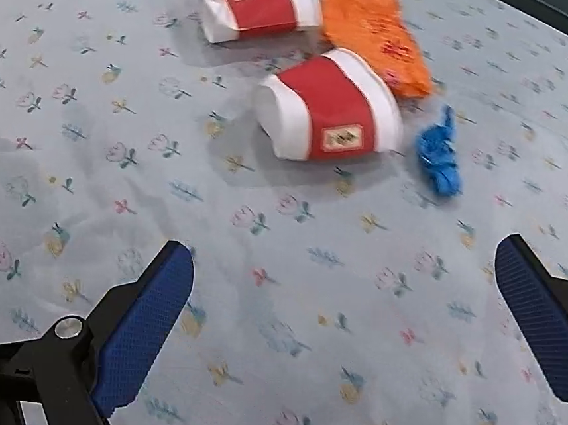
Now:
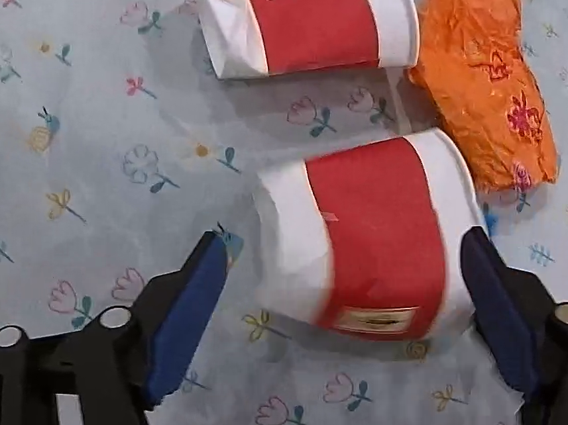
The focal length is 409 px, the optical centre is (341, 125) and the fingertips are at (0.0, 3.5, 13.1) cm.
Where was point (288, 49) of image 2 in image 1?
[248, 20]
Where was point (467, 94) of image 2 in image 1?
[358, 41]
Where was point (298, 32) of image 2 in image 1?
[253, 12]
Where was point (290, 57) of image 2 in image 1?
[250, 23]
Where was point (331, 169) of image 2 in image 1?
[292, 74]
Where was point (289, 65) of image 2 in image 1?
[249, 27]
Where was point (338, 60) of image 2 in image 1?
[274, 23]
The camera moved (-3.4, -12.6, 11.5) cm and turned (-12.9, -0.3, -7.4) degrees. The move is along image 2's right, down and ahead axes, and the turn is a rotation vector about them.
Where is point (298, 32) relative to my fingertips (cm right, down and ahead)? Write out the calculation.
In image 1: (253, 12)
Lens distortion: small
Without the rotation = (253, 12) rotated by (12.9, 0.3, 7.4) degrees = (270, -107)
Shift in y = -107 - 32 = -139 px
Pixels from centre = -107 - 125 = -232 px
Depth = (focal length · move down - pixels from centre · move ahead) / shift = (409 · (-12.6) - (-232) · 11.5) / (-139) = (-5153.4 - (-2668)) / (-139) = -2485.4 / (-139) = 17.9 cm
Right of the camera = (x - centre x) · depth / focal length = (298 - 341) · 17.9 / 409 = -1.9 cm
Down from the camera = (y - centre y) · depth / focal length = (32 - 125) · 17.9 / 409 = -4.1 cm
From the fingertips = (right, down, depth) - fingertips = (-1.9, -4.1, 17.9) - (0.0, 3.5, 13.1) = (-1.9, -7.6, 4.8) cm
Is that point where the fingertips would close? no
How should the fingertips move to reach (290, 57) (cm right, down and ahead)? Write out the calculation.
In image 1: (250, 23)
Lens distortion: small
Without the rotation = (250, 23) rotated by (12.9, 0.3, 7.4) degrees = (265, -94)
Shift in y = -94 - 57 = -151 px
Pixels from centre = -94 - 125 = -219 px
Depth = (focal length · move down - pixels from centre · move ahead) / shift = (409 · (-12.6) - (-219) · 11.5) / (-151) = (-5153.4 - (-2518.5)) / (-151) = -2634.9 / (-151) = 17.4 cm
Right of the camera = (x - centre x) · depth / focal length = (290 - 341) · 17.4 / 409 = -2.2 cm
Down from the camera = (y - centre y) · depth / focal length = (57 - 125) · 17.4 / 409 = -2.9 cm
From the fingertips = (right, down, depth) - fingertips = (-2.2, -2.9, 17.4) - (0.0, 3.5, 13.1) = (-2.2, -6.4, 4.3) cm
Is that point where the fingertips would close? no
